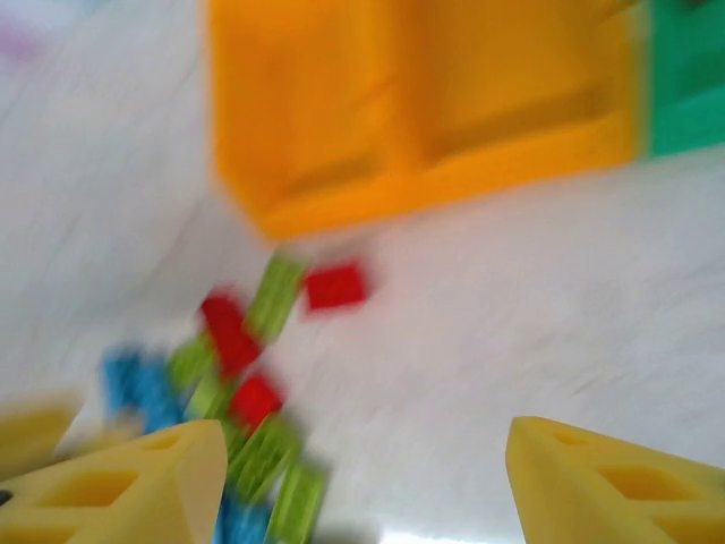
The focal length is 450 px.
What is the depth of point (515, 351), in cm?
27.4
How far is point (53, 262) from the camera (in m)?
0.51
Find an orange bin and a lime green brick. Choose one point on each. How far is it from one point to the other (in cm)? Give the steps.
Orange bin: pixel (360, 110), depth: about 24.3 cm
Lime green brick: pixel (292, 520), depth: about 33.0 cm
Difference in the image plane: about 27.9 cm
Depth difference = 33.0 - 24.3 = 8.7 cm
Straight-line distance = sqrt(difference in the image plane^2 + depth difference^2) = sqrt(27.9^2 + 8.7^2) = 29.2 cm
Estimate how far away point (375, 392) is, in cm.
31.6
